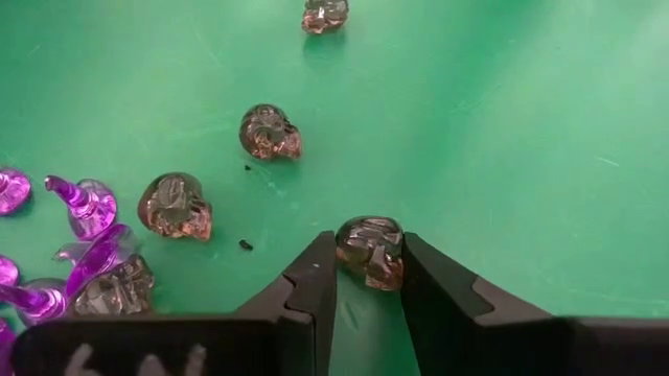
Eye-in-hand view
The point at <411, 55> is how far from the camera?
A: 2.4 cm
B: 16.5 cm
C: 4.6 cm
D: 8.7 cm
B

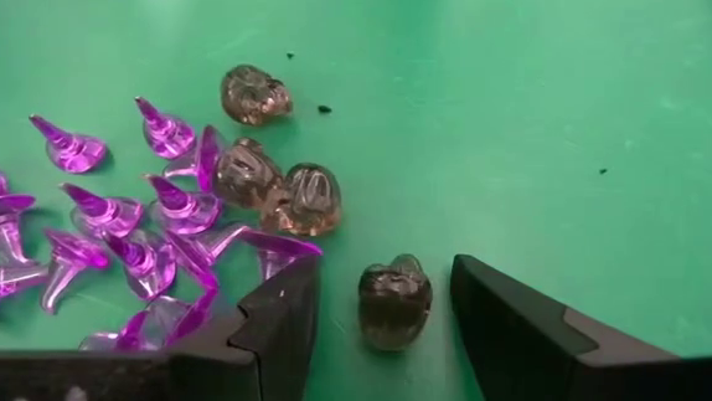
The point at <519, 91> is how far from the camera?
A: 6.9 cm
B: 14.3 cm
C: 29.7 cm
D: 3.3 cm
B

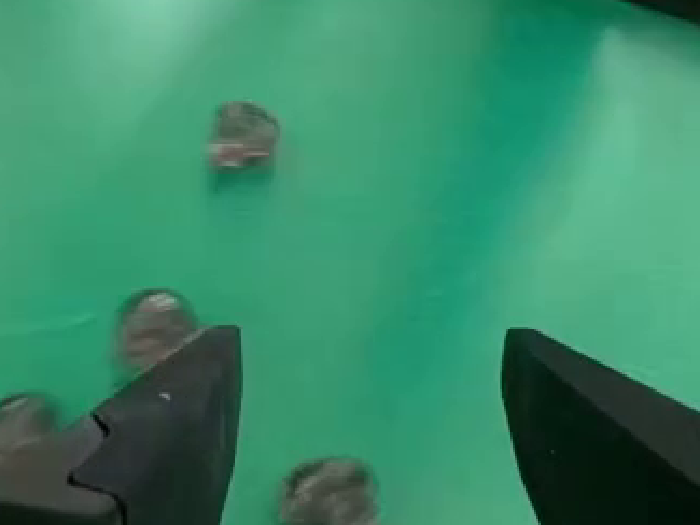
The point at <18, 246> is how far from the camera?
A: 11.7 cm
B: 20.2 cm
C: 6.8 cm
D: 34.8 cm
B

